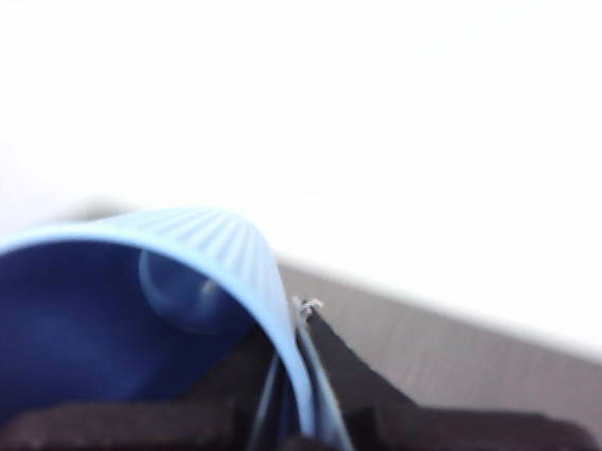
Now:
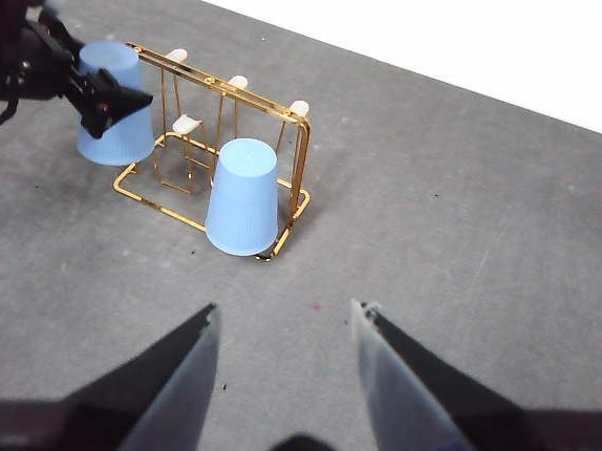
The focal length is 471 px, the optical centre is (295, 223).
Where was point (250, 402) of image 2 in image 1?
out of view
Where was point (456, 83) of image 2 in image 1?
[526, 332]
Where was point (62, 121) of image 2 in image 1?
hidden
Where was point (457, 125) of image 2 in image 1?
[536, 380]
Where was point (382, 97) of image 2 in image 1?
[453, 350]
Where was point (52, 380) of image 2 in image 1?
out of view
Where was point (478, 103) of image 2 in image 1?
[553, 354]
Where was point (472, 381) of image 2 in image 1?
on the gripper
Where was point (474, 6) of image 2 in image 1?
[531, 268]
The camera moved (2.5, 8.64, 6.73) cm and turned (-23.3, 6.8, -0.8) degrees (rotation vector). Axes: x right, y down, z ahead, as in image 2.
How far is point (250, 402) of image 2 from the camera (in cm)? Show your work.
Match in image 1: out of view, so can't triangulate
Depth ≈ 45.9 cm
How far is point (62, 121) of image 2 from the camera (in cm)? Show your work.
Match in image 1: hidden, so can't triangulate
Depth ≈ 65.1 cm
